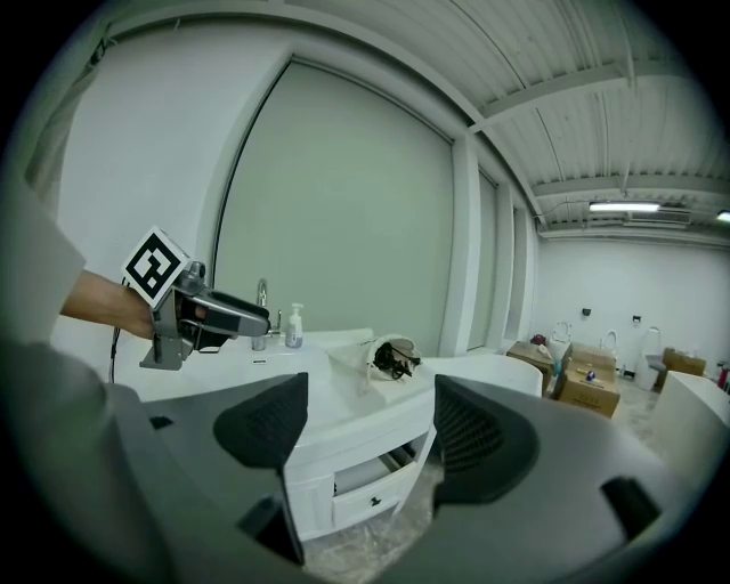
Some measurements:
depth to the spot at pixel (254, 189) (inches) ... 25.7
depth at the spot at pixel (250, 162) (inches) ... 24.4
the spot at pixel (486, 376) depth from viewpoint (inches) ... 49.8
the spot at pixel (249, 245) z-depth (inches) ... 26.5
the spot at pixel (266, 243) depth (inches) ... 27.9
depth reading for the spot at pixel (407, 244) (inches) ... 44.2
depth reading for the spot at pixel (391, 249) (inches) ... 41.6
